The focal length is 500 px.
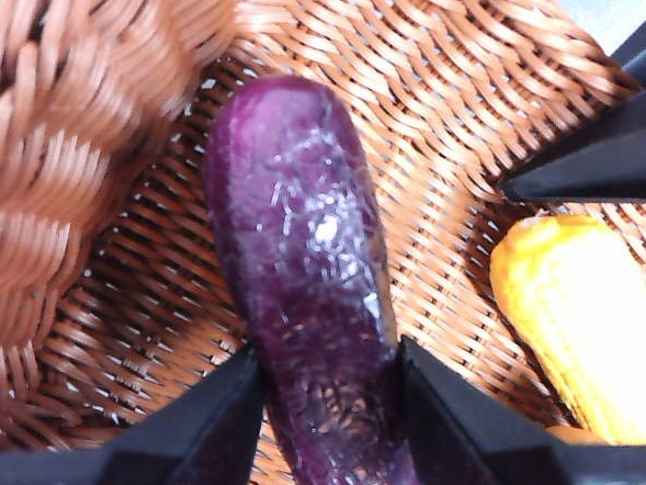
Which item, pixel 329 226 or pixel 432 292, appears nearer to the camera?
pixel 329 226

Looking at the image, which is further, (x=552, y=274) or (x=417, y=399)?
(x=552, y=274)

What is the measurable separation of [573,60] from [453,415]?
0.134 metres

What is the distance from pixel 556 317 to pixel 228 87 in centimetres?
13.4

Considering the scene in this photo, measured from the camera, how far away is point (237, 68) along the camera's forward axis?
168 millimetres

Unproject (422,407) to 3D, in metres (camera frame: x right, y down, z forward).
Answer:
(0.018, 0.030, 0.091)

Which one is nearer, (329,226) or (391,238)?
(329,226)

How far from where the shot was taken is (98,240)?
0.558 ft

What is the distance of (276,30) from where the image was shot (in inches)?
6.54

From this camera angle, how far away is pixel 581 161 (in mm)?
157

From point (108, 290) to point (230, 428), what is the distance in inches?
4.15

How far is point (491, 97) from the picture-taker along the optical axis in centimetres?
17.2

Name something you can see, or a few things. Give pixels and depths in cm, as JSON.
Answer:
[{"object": "purple eggplant", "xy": [303, 262], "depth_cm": 9.4}, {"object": "corn", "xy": [587, 328], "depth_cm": 16.4}]

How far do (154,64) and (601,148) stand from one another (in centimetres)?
13.3

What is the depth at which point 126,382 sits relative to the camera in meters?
0.168

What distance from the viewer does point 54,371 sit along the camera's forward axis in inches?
6.57

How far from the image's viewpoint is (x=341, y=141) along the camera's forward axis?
0.094 meters

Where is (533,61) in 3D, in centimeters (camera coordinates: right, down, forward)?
(7.0, -6.0, 16.6)
